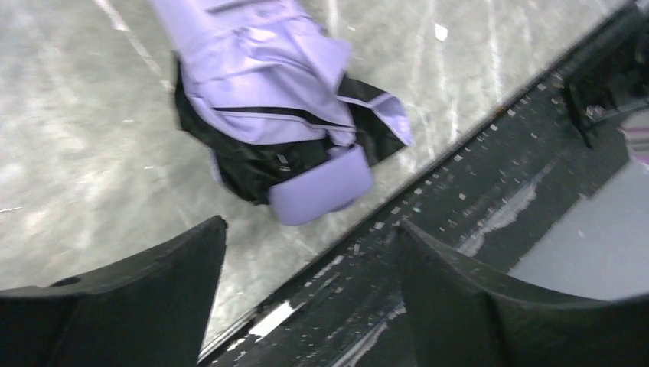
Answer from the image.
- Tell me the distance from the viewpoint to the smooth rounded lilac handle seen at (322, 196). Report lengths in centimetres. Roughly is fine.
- 16cm
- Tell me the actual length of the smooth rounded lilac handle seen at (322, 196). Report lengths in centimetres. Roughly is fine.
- 5cm
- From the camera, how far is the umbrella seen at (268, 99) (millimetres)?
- 137mm
